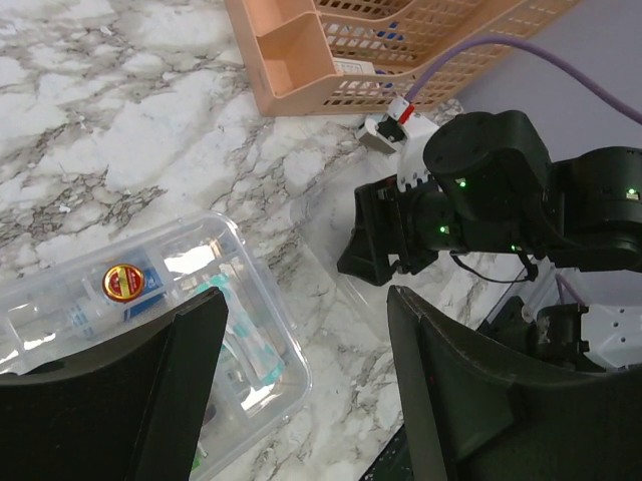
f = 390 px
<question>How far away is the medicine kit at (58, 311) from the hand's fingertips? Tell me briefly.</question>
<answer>From the end effector fingertips to the medicine kit at (58, 311) it is 25 centimetres.</answer>
